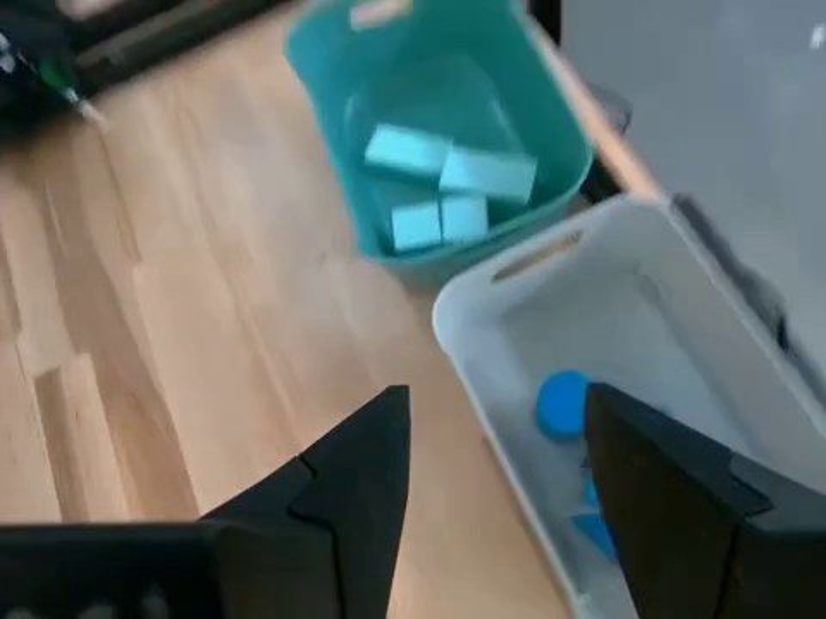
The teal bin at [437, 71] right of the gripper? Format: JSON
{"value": false}
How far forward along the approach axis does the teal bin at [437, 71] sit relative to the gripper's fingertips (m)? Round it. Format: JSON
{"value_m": 0.39}
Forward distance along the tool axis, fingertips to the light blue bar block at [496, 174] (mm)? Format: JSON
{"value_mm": 289}
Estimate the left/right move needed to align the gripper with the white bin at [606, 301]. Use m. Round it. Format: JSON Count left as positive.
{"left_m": -0.09}
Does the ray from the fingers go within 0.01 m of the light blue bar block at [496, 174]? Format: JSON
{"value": false}
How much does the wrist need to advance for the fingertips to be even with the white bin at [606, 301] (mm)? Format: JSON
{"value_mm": 251}
